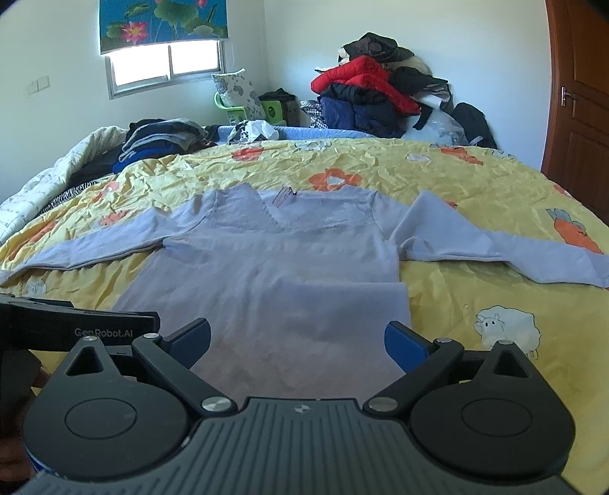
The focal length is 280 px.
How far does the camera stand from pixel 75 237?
0.404 m

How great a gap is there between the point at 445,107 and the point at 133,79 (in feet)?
7.628

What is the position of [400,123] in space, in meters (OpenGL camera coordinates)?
(0.617, 0.807, -1.533)

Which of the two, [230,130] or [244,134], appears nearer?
[244,134]

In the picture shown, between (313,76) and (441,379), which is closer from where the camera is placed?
(441,379)

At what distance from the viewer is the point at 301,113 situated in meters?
2.483

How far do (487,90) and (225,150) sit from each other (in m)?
1.871

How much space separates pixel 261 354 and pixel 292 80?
2864 millimetres

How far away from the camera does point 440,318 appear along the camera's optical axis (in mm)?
220

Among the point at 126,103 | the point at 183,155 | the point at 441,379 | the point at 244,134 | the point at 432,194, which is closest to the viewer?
the point at 441,379

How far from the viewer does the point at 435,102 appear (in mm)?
1435

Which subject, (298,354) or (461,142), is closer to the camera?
(298,354)

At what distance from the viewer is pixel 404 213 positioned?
1.248 ft

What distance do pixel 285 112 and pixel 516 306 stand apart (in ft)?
8.412

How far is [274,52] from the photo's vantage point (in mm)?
2373

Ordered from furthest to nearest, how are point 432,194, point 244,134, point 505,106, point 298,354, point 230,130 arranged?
point 505,106 → point 230,130 → point 244,134 → point 432,194 → point 298,354

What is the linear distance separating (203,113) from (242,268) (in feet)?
7.872

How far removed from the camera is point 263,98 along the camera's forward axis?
2.373m

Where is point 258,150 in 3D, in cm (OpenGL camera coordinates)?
(-11.6, 28.5, -73.7)

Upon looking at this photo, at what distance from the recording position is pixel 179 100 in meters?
1.977

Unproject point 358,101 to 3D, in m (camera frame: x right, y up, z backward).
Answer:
(0.326, 0.865, -1.410)

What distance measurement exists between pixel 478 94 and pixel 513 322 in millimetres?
2060

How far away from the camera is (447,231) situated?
0.305m
